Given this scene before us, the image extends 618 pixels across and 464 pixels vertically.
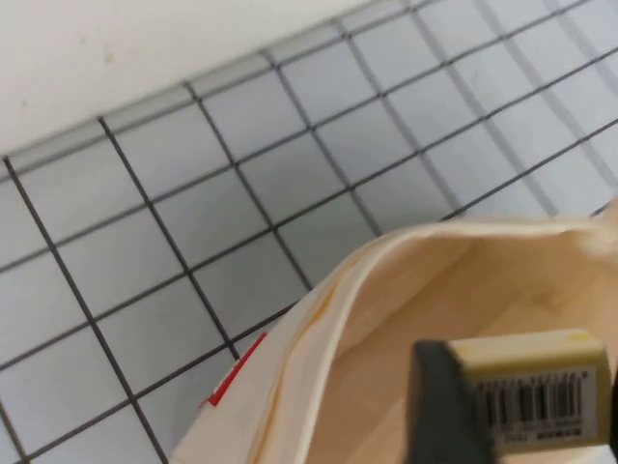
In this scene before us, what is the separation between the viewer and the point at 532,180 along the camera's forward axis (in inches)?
13.91

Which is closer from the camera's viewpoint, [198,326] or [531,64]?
[198,326]

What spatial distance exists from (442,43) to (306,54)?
0.297 ft

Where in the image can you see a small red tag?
(233, 371)

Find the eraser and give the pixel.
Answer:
[536, 388]

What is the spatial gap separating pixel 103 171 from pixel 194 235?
0.057 m

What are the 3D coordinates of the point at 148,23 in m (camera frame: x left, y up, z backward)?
(0.073, 0.100, -0.272)

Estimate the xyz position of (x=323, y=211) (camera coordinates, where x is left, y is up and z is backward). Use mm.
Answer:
(-10, 16, -321)

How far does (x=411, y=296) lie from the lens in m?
0.288

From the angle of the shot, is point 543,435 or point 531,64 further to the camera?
point 531,64

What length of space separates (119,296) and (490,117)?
24.3 centimetres

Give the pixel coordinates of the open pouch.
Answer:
(386, 309)

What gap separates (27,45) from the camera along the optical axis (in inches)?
9.54

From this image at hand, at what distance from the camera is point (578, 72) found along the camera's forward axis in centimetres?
38.8

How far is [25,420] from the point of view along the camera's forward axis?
0.259m

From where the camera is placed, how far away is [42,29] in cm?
23.9

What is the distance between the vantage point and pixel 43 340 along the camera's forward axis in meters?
0.272

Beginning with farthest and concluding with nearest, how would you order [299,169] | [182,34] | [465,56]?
[465,56]
[299,169]
[182,34]

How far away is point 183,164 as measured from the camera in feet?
1.027

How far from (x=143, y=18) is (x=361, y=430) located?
215mm
